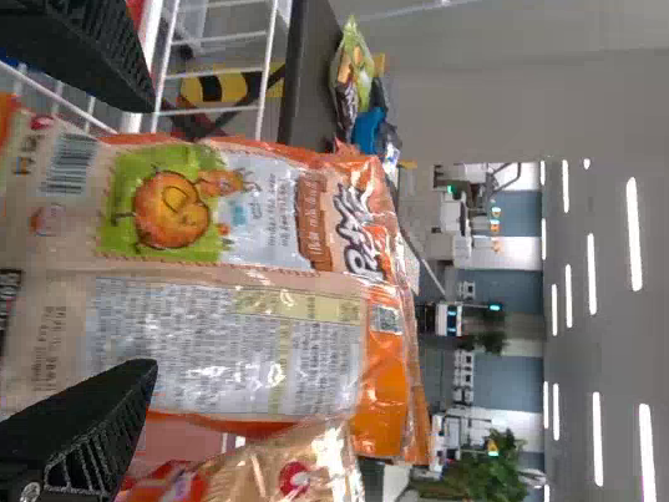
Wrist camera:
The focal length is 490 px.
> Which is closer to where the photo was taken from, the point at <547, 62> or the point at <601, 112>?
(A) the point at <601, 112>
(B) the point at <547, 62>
B
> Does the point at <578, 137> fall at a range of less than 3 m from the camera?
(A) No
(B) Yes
B
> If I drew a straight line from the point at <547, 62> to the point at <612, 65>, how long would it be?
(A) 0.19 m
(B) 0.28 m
A
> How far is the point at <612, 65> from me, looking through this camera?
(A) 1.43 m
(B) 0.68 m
A
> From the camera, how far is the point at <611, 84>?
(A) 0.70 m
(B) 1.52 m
B
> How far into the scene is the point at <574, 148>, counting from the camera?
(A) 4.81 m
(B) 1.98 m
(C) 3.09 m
B
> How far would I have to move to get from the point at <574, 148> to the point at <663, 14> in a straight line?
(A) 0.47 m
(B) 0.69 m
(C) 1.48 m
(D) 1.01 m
B
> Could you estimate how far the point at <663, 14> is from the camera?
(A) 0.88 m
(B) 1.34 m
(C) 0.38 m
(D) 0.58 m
B
